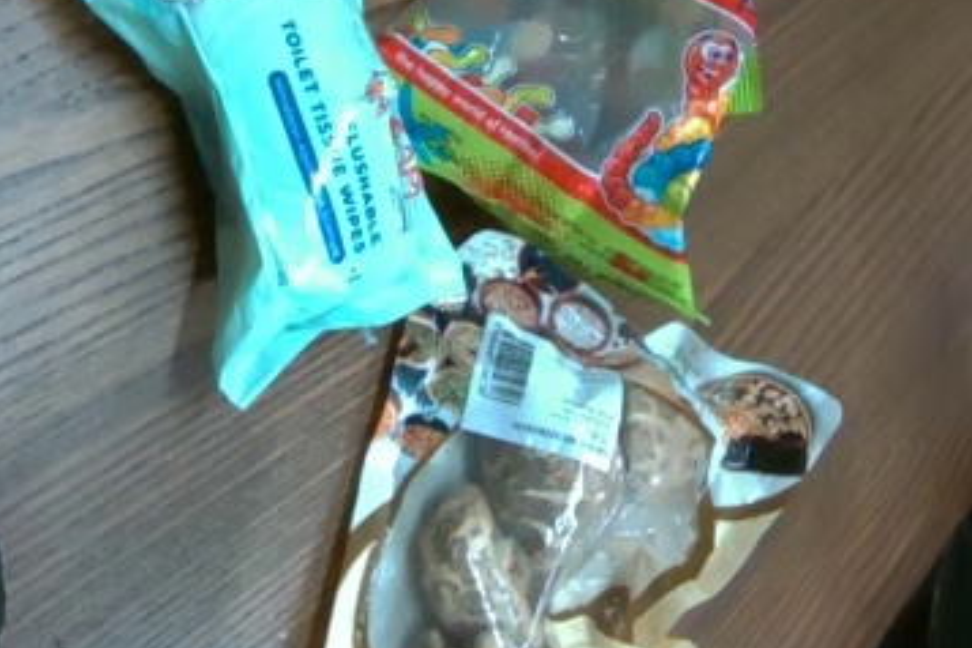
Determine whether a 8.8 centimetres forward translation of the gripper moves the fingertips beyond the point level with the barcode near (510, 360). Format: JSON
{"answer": false}
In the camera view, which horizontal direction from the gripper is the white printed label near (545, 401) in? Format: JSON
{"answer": "right"}
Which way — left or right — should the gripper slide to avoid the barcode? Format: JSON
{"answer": "left"}
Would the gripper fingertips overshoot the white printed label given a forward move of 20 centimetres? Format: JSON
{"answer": true}
